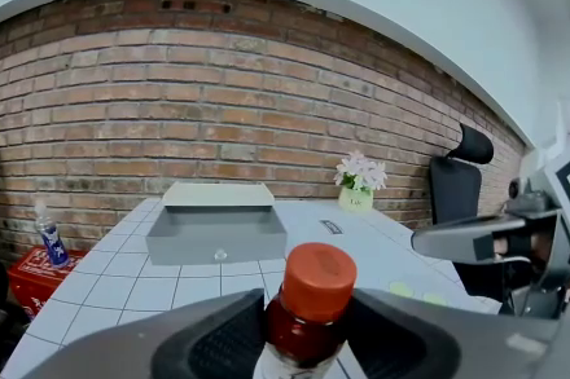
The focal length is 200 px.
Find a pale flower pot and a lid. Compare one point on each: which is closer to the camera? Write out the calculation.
Pale flower pot: pixel (353, 201), depth ≈ 66.2 cm
Lid: pixel (320, 274), depth ≈ 7.4 cm
Compare the depths: 7.4 < 66.2
Closer: lid
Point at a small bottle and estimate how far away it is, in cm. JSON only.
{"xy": [303, 327], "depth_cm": 7.6}
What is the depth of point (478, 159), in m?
0.800
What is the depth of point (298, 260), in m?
0.080
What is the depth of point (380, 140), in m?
0.774
